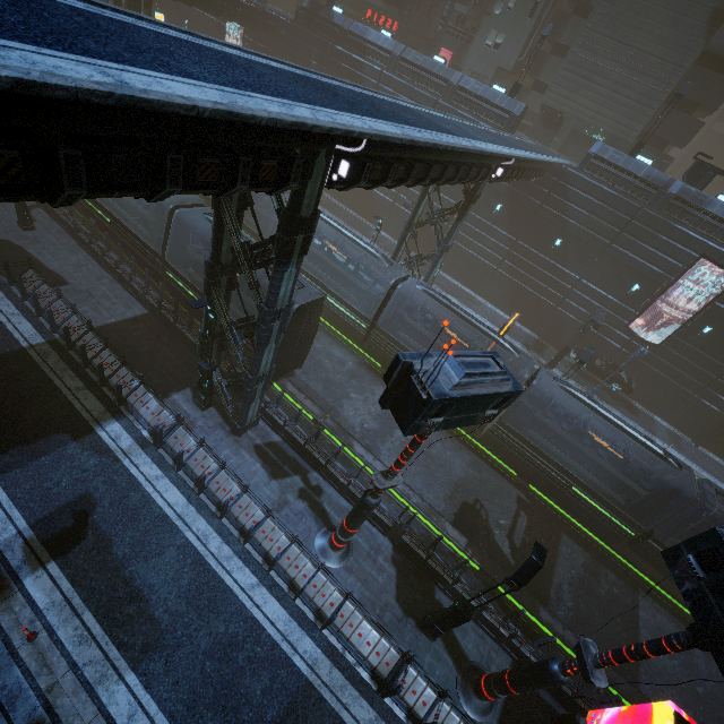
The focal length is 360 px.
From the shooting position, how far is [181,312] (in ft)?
66.3

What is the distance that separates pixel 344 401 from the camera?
20.1 meters

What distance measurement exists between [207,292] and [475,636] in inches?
597

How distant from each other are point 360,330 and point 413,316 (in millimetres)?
3458

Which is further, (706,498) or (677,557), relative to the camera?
(706,498)

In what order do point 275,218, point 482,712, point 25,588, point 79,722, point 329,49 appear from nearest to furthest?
point 79,722, point 25,588, point 482,712, point 275,218, point 329,49

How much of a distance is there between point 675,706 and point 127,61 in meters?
25.7

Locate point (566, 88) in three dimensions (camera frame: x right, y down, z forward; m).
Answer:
(19.02, -25.45, 33.72)

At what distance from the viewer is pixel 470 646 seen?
12500mm

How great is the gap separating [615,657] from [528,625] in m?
8.16

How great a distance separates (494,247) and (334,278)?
54.9 ft

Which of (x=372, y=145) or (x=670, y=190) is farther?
(x=670, y=190)

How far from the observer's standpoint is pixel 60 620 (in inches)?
372

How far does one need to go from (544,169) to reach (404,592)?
1188 inches

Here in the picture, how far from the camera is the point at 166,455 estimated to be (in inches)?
527

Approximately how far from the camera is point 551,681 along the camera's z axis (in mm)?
9156

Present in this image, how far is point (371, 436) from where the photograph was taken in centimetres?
1902

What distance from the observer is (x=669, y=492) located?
1688 centimetres

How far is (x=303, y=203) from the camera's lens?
29.4ft

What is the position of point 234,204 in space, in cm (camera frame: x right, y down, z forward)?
(-376, -467, 1070)

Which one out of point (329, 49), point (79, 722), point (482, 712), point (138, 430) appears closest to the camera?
point (79, 722)

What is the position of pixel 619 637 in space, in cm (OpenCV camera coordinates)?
(1133, 1213, 1594)

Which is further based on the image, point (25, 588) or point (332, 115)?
point (25, 588)
